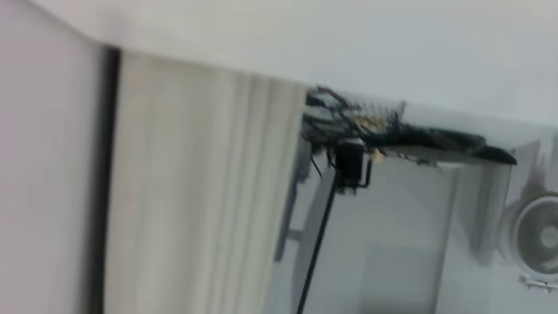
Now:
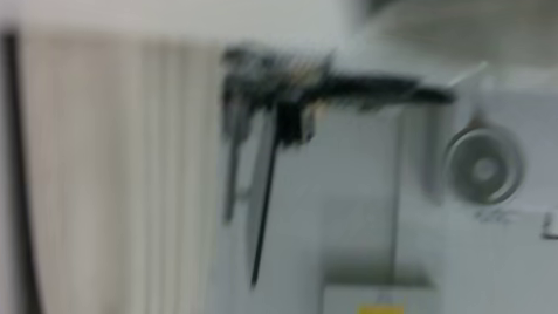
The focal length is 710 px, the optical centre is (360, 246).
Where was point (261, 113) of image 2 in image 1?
[321, 158]
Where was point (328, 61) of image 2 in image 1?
[400, 110]
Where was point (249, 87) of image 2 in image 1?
[313, 132]
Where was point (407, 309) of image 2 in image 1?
out of view
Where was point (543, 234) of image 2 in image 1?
out of view
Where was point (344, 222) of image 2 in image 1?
[388, 272]
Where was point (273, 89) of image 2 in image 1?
[336, 136]
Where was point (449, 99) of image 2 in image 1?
[511, 159]
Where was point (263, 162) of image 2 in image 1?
[318, 206]
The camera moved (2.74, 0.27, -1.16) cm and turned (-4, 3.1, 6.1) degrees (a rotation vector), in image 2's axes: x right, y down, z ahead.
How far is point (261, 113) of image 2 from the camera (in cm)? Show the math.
Same point in image 1: (321, 158)
Lens distortion: small
With the camera's turn undone = (321, 158) rotated by (4, -3.1, -6.1) degrees = (270, 113)
Shift in x = 270 - 261 = 9 px, too small to triangulate
Depth ≈ 215.1 cm
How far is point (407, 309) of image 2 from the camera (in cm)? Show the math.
Same point in image 1: out of view, so can't triangulate
Depth ≈ 372.5 cm
